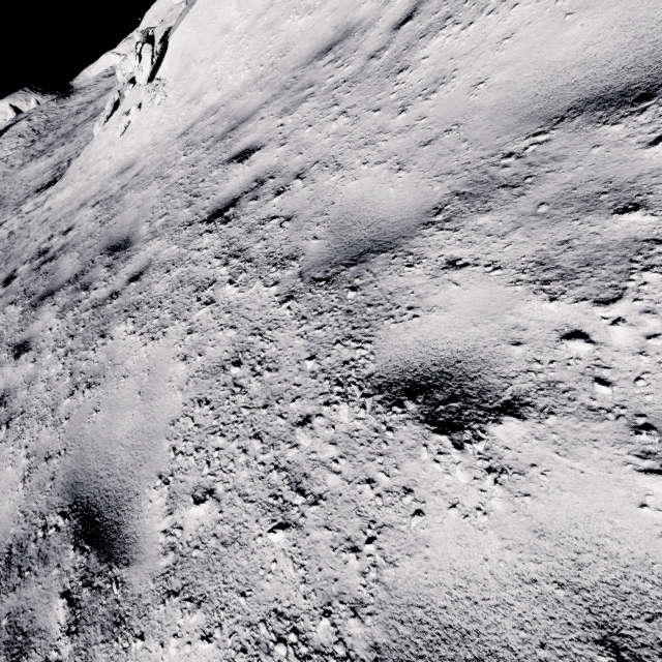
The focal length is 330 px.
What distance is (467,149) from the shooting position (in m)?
2.25

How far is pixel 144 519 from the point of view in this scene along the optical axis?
80.3 inches

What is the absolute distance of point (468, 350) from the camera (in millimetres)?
1571

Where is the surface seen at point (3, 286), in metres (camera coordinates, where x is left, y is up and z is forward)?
(7.90, 1.09, 7.99)

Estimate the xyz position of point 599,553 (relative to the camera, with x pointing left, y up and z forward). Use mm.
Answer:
(-856, -711, 1056)

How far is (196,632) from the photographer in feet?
5.10

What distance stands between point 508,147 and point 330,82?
115 inches

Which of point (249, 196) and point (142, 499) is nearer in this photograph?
point (142, 499)

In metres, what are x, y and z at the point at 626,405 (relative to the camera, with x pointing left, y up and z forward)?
(-1.07, -0.27, 1.20)

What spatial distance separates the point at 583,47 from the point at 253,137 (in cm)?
360

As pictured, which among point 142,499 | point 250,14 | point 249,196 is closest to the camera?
point 142,499

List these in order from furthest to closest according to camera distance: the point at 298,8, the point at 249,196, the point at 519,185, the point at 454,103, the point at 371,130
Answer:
1. the point at 298,8
2. the point at 249,196
3. the point at 371,130
4. the point at 454,103
5. the point at 519,185

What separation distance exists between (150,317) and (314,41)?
4.71 meters

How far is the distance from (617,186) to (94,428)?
3.93 metres

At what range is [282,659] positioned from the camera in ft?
4.38

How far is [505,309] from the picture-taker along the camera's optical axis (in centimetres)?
158

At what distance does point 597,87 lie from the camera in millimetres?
1896

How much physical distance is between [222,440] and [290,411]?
50 cm

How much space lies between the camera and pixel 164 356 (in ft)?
9.33

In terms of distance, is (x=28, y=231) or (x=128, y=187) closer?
(x=128, y=187)

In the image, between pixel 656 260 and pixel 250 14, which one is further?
pixel 250 14

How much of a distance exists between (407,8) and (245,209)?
2.79m

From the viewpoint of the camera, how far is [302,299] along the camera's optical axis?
2.33 m
